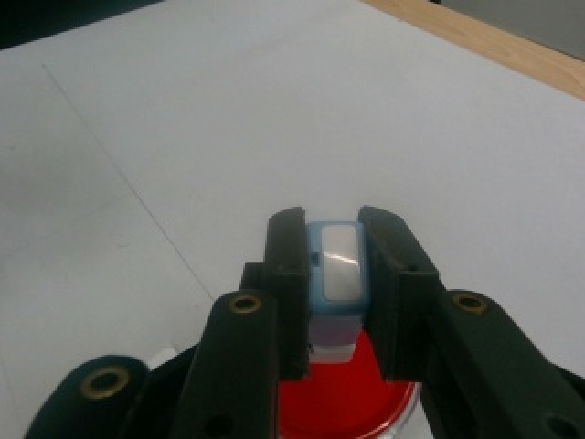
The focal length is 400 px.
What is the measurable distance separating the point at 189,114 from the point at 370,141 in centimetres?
13.4

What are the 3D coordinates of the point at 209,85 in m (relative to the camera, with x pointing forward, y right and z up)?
(0.318, -0.066, 0.108)

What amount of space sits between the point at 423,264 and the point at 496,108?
260 mm

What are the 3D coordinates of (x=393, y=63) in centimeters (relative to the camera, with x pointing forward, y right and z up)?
(33.1, 8.5, 13.1)

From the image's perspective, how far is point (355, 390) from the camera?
0.508 feet

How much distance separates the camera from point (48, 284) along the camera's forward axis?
0.206 m

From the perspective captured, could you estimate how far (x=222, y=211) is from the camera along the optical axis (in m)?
0.234

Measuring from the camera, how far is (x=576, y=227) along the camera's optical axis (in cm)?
21.6

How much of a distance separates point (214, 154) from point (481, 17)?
1651mm

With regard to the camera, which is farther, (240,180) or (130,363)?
(240,180)

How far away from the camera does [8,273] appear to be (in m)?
0.211

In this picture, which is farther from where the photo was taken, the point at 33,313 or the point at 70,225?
the point at 70,225

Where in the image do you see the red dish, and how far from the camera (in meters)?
(350, 406), 0.151 meters

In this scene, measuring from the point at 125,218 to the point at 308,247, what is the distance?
0.178 m

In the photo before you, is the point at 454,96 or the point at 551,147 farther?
the point at 454,96

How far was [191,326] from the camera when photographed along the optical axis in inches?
7.43

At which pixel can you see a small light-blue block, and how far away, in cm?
(335, 275), 8.8 cm

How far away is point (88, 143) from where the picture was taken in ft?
0.907

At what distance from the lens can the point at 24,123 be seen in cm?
29.3
